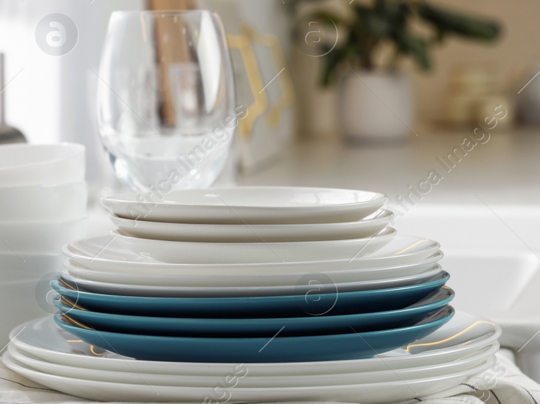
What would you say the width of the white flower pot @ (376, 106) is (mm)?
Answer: roughly 130 mm
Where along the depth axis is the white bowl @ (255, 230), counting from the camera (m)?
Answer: roughly 0.895 m
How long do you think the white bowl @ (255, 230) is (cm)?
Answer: roughly 14.9 cm
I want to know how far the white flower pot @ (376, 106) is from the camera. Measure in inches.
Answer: roughly 122.3 in
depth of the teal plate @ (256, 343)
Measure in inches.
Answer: roughly 34.2 in
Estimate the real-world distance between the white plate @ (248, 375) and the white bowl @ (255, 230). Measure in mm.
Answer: roughly 79 mm
